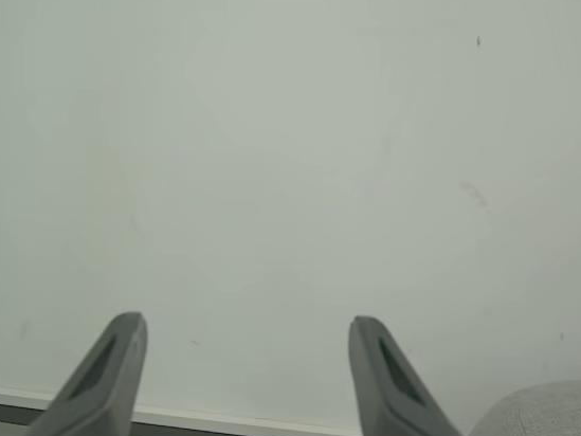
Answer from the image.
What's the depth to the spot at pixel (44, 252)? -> 67.8 cm
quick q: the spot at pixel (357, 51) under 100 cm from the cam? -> Yes
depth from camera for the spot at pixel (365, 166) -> 59.8 cm
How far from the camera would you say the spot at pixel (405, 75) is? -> 56.4 cm
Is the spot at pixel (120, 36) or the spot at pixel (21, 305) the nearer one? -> The spot at pixel (120, 36)
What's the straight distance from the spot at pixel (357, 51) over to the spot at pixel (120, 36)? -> 26.4 cm
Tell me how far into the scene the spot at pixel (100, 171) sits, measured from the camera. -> 63.5 cm
